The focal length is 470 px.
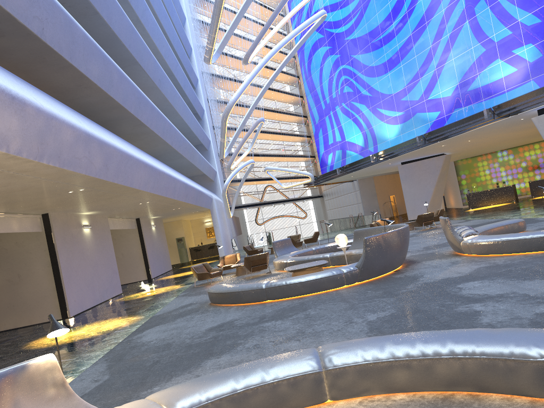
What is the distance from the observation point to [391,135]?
3013cm

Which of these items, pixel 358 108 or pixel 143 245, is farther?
pixel 358 108

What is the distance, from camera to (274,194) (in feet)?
166

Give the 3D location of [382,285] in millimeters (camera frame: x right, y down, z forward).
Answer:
(2267, 1340, 9639)

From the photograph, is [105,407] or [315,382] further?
[105,407]

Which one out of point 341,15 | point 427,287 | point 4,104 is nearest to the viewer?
point 4,104

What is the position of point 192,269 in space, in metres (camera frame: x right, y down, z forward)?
(-2.83, 1.74, 16.75)

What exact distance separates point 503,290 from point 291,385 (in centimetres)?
453

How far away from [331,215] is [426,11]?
3438 centimetres

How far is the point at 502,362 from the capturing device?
3.58m

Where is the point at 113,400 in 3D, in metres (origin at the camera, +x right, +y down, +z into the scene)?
(-1.88, 2.14, 5.58)

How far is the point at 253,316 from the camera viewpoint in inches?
358

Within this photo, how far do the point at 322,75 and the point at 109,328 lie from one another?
3086 cm

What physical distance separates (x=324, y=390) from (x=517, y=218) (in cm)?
1740

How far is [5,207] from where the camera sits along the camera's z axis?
39.9 feet

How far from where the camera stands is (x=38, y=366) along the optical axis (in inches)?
149

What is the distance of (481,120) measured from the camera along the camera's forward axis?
21.9m

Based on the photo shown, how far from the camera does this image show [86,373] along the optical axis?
7193 mm

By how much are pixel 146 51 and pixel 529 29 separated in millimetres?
15630

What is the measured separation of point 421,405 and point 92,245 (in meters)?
16.4

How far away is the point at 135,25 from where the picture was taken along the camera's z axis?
2144 centimetres

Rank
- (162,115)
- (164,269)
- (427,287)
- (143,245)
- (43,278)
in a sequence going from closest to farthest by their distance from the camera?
1. (427,287)
2. (43,278)
3. (162,115)
4. (143,245)
5. (164,269)

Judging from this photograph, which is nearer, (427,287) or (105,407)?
(105,407)
